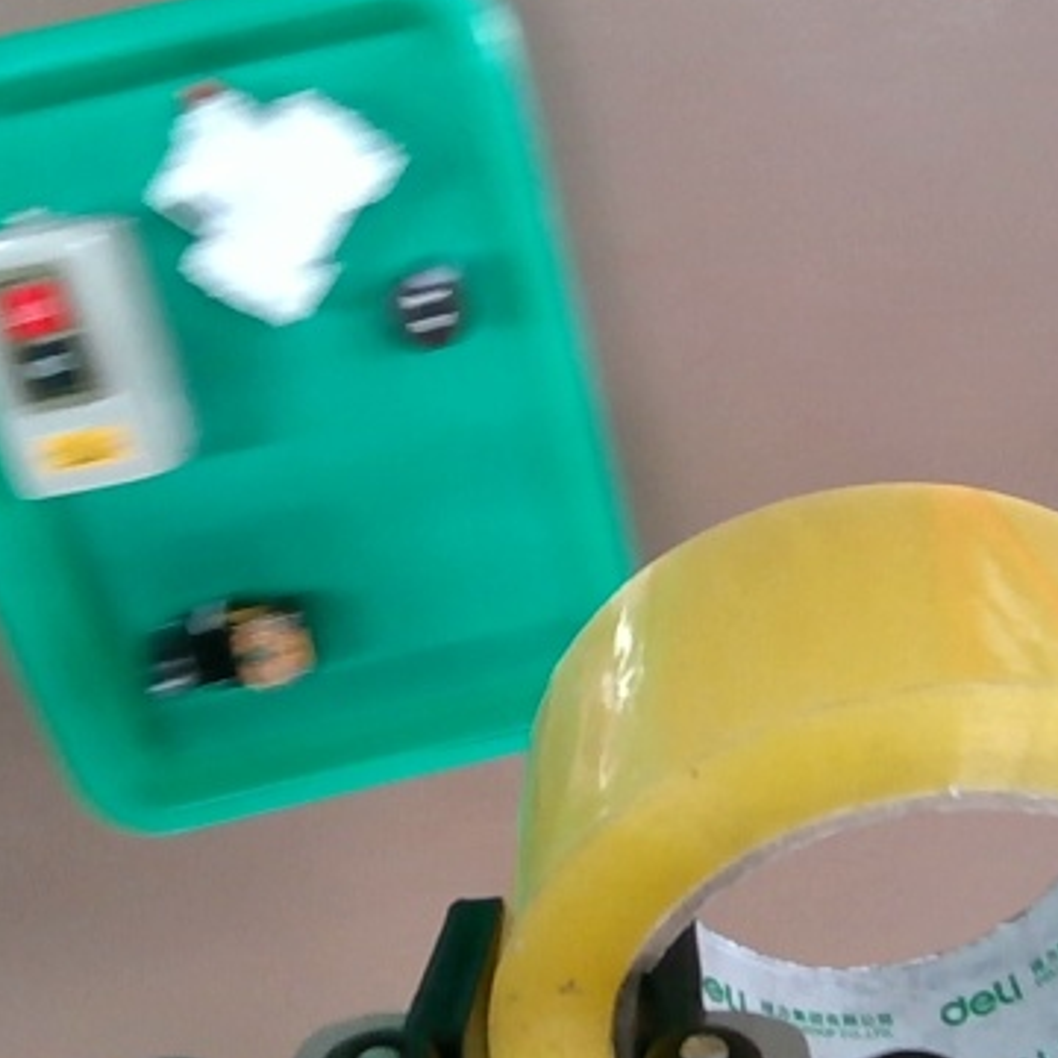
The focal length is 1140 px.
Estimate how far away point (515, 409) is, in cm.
49.1
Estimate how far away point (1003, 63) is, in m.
0.46
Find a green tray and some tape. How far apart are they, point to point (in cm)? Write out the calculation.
Green tray: pixel (430, 492), depth ≈ 50.1 cm
Tape: pixel (841, 659), depth ≈ 12.1 cm
Gap in the image plane ≈ 11.9 cm
Depth gap = 50.1 - 12.1 = 38.0 cm
Total distance = √(gap in the image plane² + depth gap²) = √(11.9² + 38.0²) = 39.8 cm
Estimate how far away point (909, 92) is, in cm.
46.3
